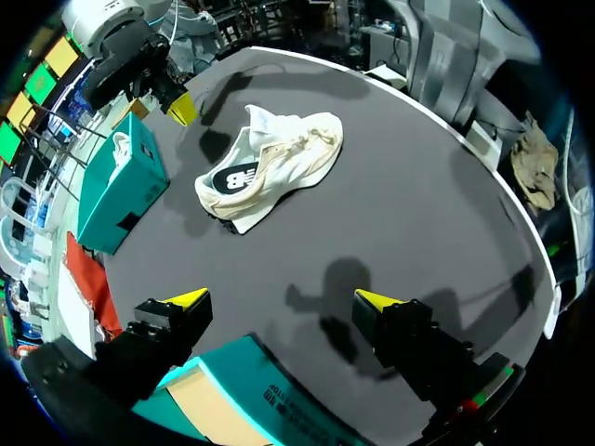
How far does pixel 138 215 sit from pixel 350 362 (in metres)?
0.571

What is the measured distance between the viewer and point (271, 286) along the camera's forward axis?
30.1 centimetres

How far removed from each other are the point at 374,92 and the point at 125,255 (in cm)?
80.6

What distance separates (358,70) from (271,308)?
2183mm

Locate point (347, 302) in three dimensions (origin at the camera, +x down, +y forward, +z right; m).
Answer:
(0.120, 0.271, 0.084)

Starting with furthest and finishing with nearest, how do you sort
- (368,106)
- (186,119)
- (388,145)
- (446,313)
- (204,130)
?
(204,130), (368,106), (388,145), (446,313), (186,119)

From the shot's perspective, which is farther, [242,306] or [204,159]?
[204,159]

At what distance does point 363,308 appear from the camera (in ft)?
0.295

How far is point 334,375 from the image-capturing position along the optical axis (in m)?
0.232

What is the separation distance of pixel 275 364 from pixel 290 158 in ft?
1.075

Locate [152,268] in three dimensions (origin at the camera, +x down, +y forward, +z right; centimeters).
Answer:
(10.4, 35.9, -31.8)

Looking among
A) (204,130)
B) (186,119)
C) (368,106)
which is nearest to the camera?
(186,119)

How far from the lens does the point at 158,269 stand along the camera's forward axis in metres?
0.353

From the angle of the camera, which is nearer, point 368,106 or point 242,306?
point 242,306

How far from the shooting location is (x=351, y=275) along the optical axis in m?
0.284

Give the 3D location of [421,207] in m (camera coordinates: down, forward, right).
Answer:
(-0.026, 0.293, 0.231)

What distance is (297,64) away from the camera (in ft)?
1.735

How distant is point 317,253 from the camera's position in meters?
0.306

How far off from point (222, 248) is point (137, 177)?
0.273 m

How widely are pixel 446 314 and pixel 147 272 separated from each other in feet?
1.998

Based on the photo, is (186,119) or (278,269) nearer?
(186,119)

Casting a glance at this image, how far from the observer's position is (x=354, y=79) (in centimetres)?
44.6

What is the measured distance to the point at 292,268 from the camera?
30.5 cm
